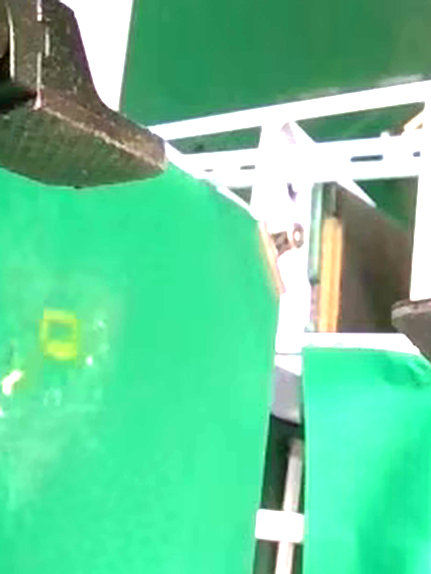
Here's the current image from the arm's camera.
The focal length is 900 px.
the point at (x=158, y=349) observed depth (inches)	26.3
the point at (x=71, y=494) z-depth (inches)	23.1
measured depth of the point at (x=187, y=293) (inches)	27.5
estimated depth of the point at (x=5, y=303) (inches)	21.5
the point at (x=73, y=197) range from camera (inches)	23.6
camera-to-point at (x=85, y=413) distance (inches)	23.6
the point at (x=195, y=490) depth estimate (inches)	27.7
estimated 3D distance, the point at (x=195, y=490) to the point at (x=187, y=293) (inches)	6.1
